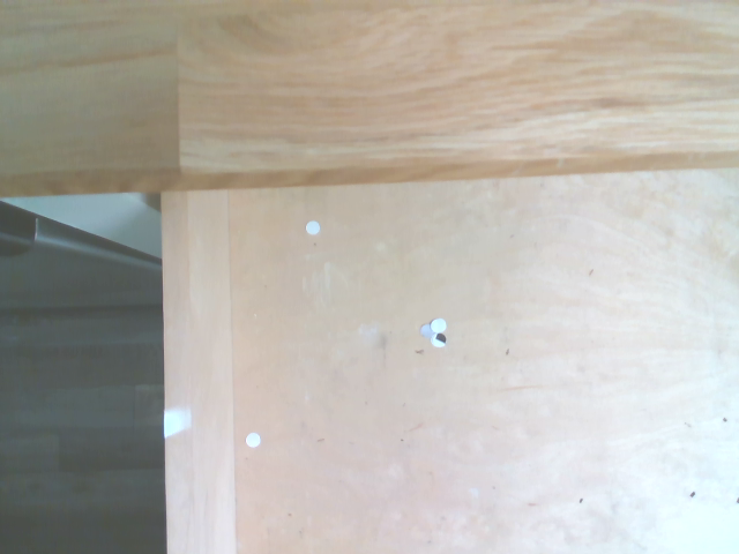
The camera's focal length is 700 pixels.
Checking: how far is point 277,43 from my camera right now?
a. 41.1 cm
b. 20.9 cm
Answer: b. 20.9 cm
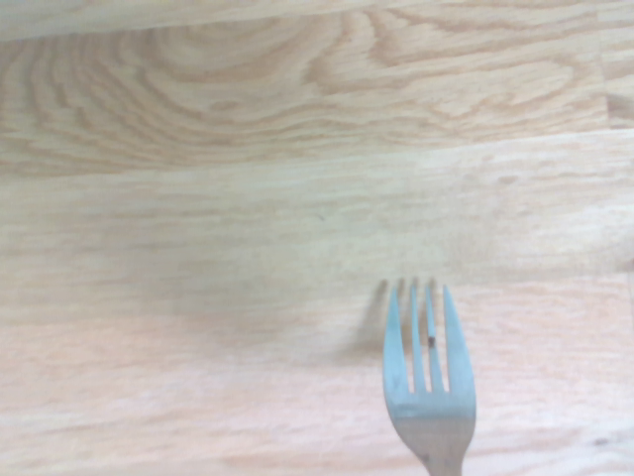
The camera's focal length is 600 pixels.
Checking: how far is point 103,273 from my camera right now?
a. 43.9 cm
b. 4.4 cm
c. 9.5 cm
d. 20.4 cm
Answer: d. 20.4 cm
